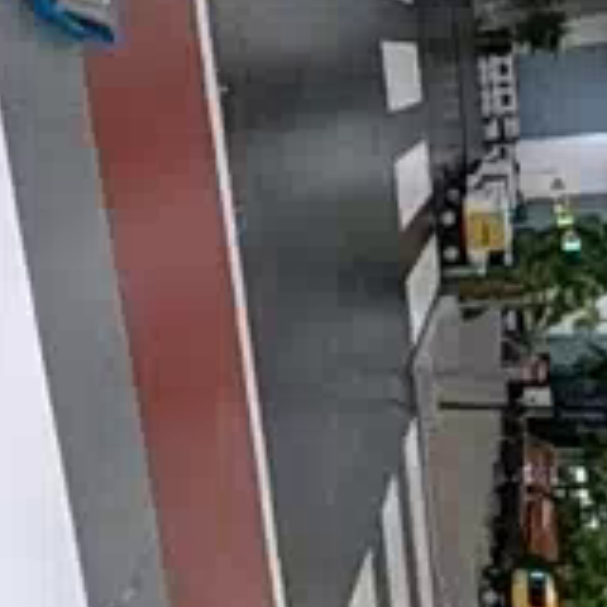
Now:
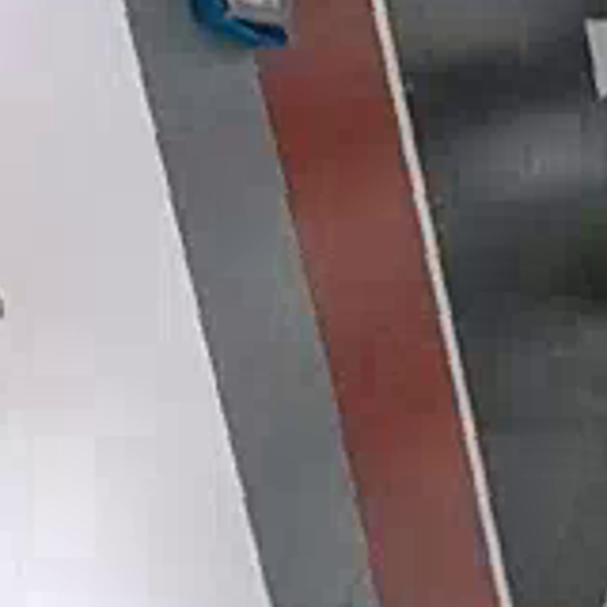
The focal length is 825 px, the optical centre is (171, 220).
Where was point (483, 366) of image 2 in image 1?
[271, 355]
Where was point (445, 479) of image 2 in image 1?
[231, 461]
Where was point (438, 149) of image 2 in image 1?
[244, 151]
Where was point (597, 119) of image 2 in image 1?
[385, 132]
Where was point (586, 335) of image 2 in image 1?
[359, 329]
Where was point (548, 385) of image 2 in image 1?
[326, 373]
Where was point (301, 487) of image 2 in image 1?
[98, 470]
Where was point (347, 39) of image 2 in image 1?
[169, 38]
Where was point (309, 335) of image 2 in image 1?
[115, 324]
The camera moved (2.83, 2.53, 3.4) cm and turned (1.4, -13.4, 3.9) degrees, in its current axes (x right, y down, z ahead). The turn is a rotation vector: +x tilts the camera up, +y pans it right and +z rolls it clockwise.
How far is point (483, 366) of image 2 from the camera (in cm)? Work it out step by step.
Match in image 1: (271, 355)
Lens distortion: small
Without the rotation = (271, 355) rotated by (-1.4, 13.4, -3.9) degrees = (488, 370)
Shift in x = 488 - 483 = 5 px, too small to triangulate
Depth by eye: about 311.8 cm
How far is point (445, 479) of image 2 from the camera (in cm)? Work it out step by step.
Match in image 1: (231, 461)
Lens distortion: small
Without the rotation = (231, 461) rotated by (-1.4, 13.4, -3.9) degrees = (452, 484)
Shift in x = 452 - 445 = 7 px, too small to triangulate
Depth by eye: about 267.2 cm
